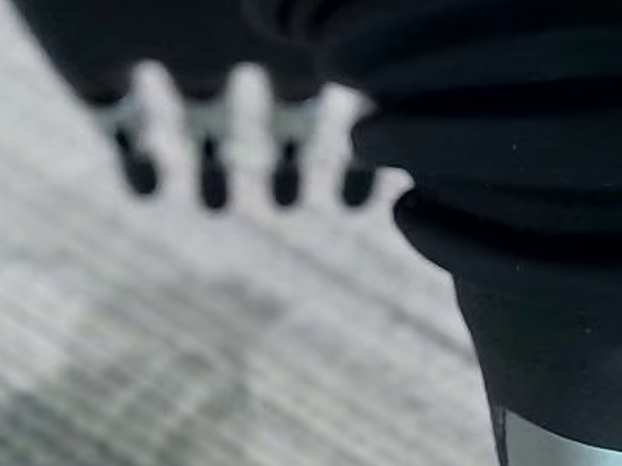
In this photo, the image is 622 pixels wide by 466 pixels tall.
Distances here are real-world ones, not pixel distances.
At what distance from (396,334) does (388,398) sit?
3.7 cm

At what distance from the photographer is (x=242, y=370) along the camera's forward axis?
0.24 meters

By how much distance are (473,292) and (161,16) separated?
0.08m

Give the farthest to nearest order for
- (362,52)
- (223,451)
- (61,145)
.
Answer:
(61,145) > (223,451) > (362,52)

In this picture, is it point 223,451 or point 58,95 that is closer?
point 223,451

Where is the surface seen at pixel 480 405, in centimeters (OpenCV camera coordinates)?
(9.2, 9.5, 26.5)

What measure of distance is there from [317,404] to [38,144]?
211 mm

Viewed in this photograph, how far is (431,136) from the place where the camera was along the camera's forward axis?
0.07 metres

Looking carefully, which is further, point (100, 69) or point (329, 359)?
point (329, 359)

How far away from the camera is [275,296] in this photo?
26.5 cm

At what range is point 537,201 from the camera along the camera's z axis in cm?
6.7

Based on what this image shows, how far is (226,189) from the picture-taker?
18.9 centimetres

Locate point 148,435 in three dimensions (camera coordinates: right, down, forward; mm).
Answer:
(-74, 93, 210)

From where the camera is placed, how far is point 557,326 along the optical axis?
72 mm

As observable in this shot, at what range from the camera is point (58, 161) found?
270 millimetres

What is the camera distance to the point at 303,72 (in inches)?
5.10

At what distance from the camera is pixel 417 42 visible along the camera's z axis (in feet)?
0.21

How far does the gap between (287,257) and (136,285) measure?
0.279 feet

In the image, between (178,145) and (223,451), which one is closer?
(223,451)

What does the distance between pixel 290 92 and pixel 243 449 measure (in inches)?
6.42

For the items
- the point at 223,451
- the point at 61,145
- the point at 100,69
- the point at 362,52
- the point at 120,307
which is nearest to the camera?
the point at 362,52

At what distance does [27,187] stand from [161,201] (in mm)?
70

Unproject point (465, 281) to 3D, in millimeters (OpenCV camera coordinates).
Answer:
(24, 8, 79)
